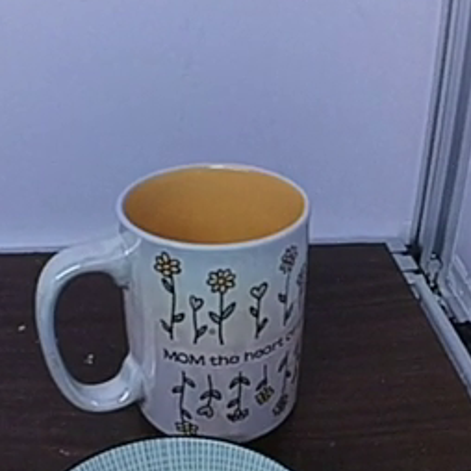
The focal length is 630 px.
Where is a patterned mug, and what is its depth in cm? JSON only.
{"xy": [206, 258], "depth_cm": 24.3}
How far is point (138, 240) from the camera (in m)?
0.248
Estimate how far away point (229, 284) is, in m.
0.250
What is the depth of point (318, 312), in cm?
41.4
